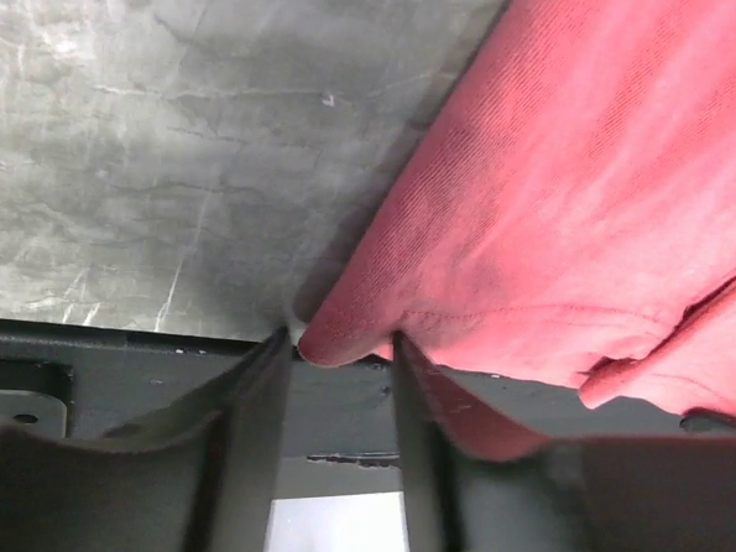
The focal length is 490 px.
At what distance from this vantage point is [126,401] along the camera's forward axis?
6.09 inches

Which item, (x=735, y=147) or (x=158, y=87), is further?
(x=735, y=147)

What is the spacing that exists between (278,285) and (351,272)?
21 millimetres

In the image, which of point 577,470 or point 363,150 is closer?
point 577,470

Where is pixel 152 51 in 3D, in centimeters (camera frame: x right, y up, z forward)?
(-3.6, 3.7, 7.9)

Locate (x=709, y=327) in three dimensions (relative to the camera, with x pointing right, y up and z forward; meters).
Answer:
(0.122, -0.018, 0.173)

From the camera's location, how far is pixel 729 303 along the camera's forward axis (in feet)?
0.537

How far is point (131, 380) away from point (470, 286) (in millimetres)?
106

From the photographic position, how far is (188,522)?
0.062 metres

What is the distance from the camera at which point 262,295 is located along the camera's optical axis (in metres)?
0.131

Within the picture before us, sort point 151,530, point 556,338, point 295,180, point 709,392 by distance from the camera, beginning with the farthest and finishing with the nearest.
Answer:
point 709,392 > point 556,338 > point 295,180 > point 151,530

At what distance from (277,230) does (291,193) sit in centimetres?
1.2

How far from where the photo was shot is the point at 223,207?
0.349ft

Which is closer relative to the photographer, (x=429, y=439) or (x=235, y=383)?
(x=429, y=439)

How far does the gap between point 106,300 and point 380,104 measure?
8.3cm

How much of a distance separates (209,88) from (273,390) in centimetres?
6.9

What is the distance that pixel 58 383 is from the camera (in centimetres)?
13.7

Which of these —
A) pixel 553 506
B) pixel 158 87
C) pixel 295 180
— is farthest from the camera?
pixel 295 180

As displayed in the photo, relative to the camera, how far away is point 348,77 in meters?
0.090

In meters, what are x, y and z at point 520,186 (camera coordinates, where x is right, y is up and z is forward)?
(0.034, 0.020, 0.110)

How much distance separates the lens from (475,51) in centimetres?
9.1

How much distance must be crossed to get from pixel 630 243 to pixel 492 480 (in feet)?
0.378

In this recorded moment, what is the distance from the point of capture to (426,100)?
9.7 cm
